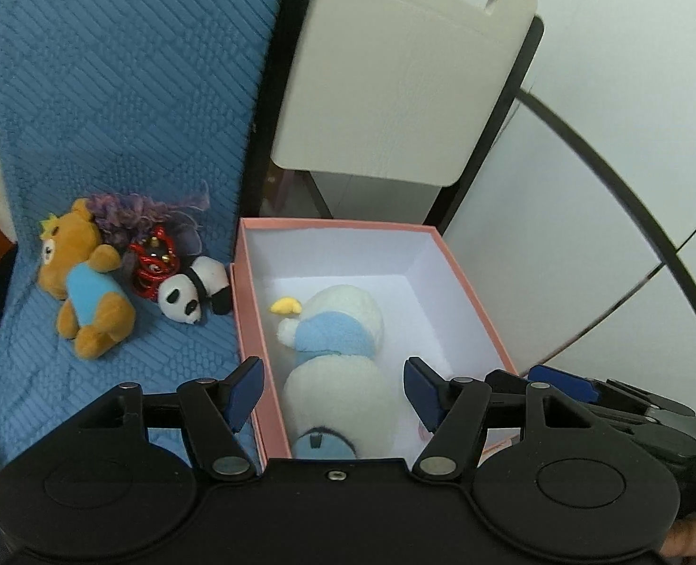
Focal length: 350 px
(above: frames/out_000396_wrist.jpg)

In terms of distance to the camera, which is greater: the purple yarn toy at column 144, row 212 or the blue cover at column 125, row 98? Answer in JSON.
{"result": "purple yarn toy"}
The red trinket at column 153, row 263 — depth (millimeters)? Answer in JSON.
{"result_mm": 400}
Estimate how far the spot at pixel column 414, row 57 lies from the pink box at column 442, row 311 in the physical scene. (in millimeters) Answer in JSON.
{"result_mm": 370}
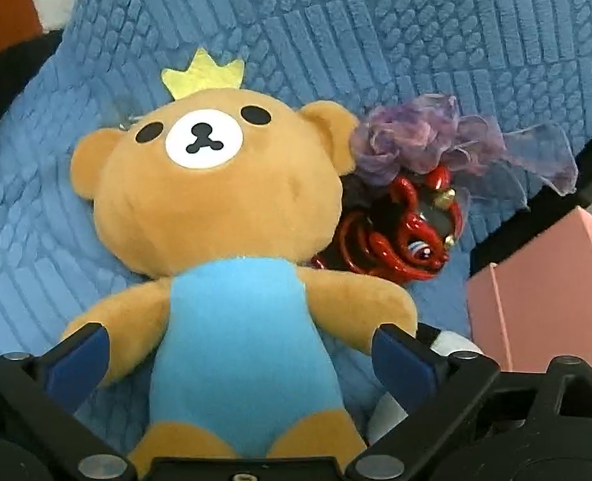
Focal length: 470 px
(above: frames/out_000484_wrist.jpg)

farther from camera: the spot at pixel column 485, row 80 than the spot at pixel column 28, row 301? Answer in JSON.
{"result": true}
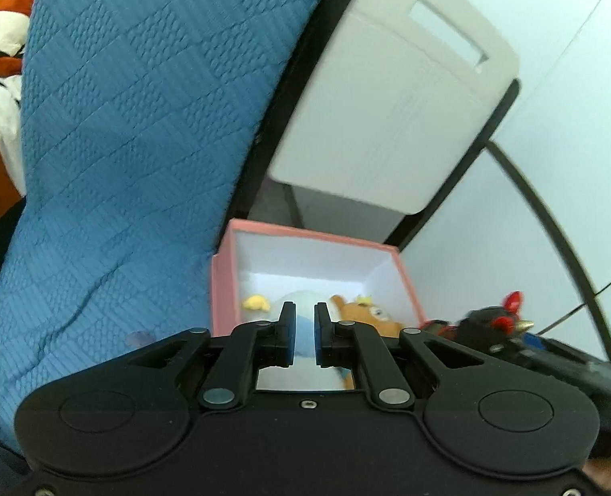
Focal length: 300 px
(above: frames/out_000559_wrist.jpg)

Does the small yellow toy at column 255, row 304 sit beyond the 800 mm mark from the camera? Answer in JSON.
{"result": false}
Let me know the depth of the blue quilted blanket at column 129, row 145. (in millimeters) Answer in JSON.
{"result_mm": 315}
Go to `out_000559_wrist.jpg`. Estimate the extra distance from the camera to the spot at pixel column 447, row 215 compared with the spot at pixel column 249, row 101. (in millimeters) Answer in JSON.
{"result_mm": 273}
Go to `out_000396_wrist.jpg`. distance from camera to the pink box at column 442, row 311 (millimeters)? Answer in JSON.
{"result_mm": 547}
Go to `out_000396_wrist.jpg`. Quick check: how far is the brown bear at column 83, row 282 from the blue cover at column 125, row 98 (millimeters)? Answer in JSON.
{"result_mm": 221}
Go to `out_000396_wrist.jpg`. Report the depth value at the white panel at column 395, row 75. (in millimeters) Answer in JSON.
{"result_mm": 363}
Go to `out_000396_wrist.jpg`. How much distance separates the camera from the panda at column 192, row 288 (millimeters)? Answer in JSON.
{"result_mm": 413}
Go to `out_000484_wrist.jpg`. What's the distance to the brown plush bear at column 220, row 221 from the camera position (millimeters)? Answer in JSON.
{"result_mm": 192}
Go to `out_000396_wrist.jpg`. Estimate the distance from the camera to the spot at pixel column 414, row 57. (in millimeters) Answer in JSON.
{"result_mm": 351}
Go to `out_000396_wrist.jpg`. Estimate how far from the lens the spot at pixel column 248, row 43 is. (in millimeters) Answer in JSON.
{"result_mm": 291}
